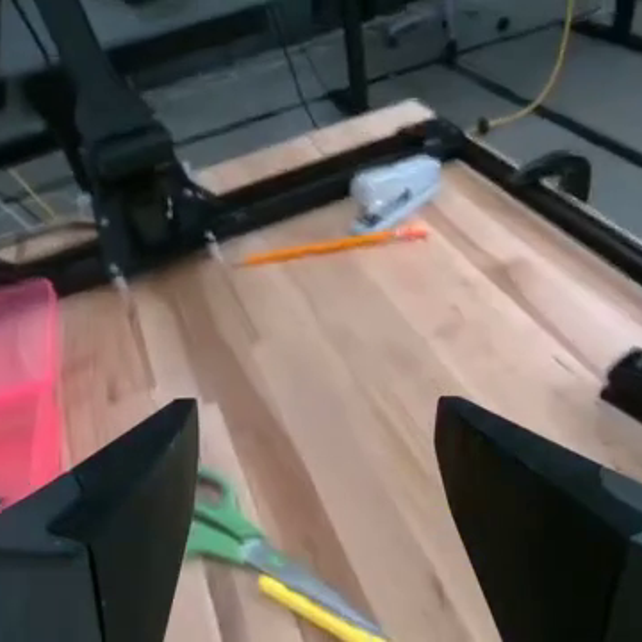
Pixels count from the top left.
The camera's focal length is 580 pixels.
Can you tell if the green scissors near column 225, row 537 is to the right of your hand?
no

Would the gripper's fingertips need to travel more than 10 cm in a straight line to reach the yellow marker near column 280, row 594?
yes

